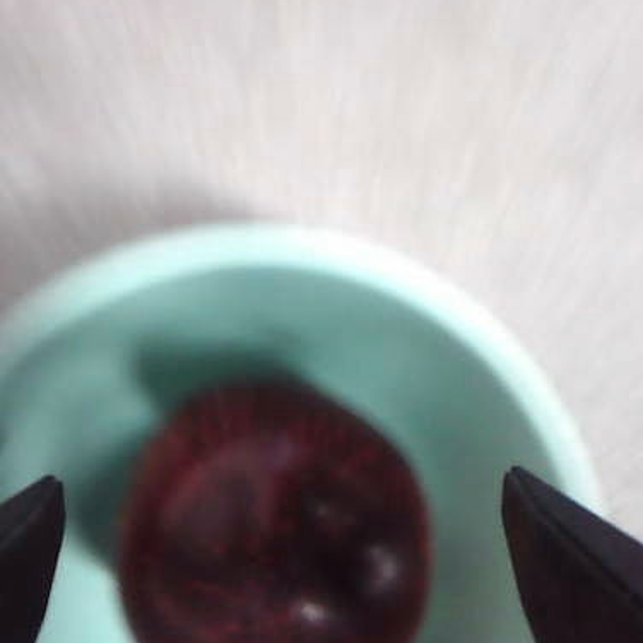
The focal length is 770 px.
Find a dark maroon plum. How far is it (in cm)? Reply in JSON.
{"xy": [276, 561], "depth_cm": 13.4}
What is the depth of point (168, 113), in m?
0.191
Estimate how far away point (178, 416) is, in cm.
15.6
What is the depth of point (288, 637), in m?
0.134
